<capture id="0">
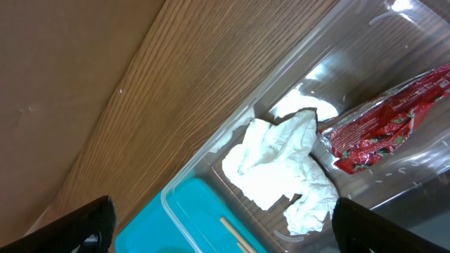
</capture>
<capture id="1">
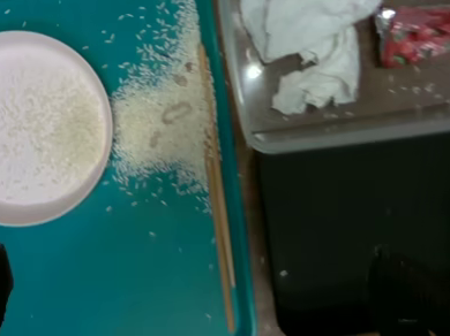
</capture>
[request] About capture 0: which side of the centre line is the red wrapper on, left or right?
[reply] right
